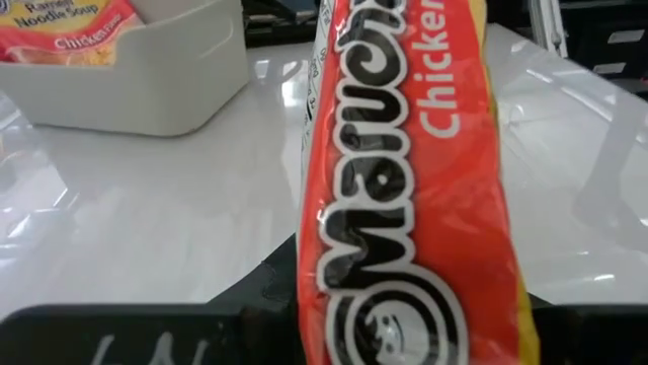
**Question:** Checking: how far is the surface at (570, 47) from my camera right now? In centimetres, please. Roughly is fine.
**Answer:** 46 centimetres.

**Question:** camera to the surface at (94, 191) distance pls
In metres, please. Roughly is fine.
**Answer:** 0.21 metres.

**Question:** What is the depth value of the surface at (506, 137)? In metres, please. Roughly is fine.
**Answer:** 0.23 metres.

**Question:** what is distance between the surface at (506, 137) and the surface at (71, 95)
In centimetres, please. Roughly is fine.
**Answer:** 32 centimetres.

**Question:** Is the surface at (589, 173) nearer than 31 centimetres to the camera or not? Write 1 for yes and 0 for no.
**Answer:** 1

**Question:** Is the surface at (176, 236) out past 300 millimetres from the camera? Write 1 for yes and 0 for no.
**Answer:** 0

